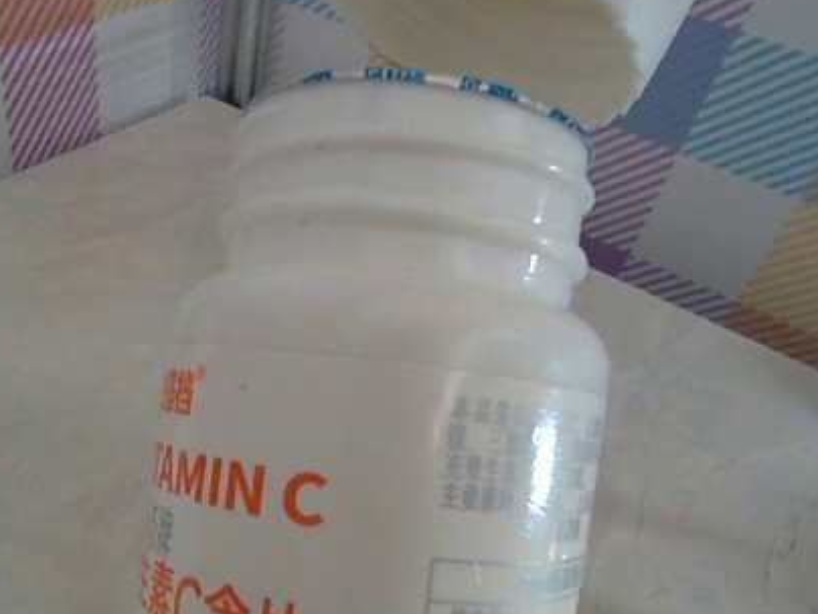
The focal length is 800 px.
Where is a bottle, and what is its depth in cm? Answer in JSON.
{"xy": [379, 438], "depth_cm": 6.4}
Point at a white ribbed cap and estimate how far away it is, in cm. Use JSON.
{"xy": [559, 3], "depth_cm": 6.9}
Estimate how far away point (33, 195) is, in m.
0.532
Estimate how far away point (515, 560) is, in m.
0.067
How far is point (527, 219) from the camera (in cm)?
6.9
